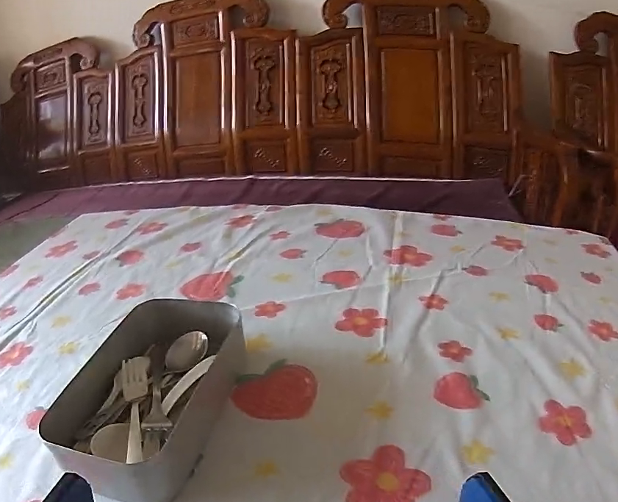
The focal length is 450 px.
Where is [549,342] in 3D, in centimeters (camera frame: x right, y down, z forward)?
(26.8, 8.7, 44.6)

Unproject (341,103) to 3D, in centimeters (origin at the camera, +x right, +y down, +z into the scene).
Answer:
(10.5, -47.3, 138.6)

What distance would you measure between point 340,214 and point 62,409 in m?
0.57

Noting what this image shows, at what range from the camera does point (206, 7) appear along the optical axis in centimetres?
139.6

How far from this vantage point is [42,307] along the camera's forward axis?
57.3 centimetres

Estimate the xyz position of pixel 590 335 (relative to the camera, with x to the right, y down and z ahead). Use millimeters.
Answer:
(334, 80, 454)

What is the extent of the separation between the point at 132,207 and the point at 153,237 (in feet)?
2.02

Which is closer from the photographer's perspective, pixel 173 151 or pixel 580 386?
pixel 580 386

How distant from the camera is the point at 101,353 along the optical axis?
0.38 metres

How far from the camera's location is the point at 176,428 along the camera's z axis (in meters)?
0.29

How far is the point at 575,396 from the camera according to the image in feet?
1.21

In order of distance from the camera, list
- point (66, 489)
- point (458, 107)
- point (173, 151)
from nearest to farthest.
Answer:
1. point (66, 489)
2. point (458, 107)
3. point (173, 151)

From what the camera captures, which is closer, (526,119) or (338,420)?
(338,420)

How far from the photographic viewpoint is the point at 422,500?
28.3 cm

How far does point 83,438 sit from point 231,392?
0.14 meters

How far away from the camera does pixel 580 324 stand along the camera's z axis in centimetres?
47.3

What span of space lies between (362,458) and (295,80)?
1.30 metres

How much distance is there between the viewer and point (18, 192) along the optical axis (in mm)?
1739

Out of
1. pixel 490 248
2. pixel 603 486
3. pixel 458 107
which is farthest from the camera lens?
pixel 458 107

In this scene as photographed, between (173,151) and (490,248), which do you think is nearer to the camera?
(490,248)

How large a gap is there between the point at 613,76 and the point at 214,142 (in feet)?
4.42

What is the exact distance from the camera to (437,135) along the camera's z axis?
4.372 ft

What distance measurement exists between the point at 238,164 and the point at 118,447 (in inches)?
50.59
